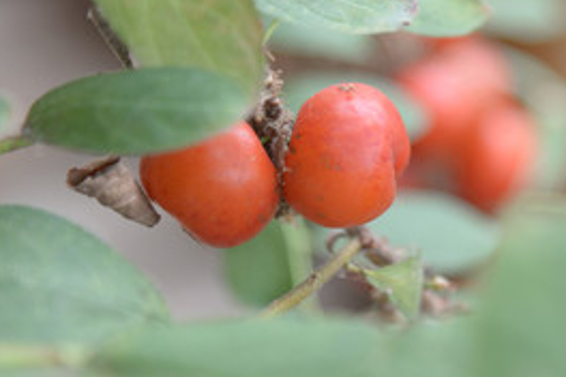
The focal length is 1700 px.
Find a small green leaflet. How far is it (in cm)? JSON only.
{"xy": [138, 110], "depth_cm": 12.0}
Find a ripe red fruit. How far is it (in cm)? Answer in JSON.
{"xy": [346, 155], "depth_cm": 13.7}
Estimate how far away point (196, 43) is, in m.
0.12
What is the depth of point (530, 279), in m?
0.10
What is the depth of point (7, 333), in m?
0.11
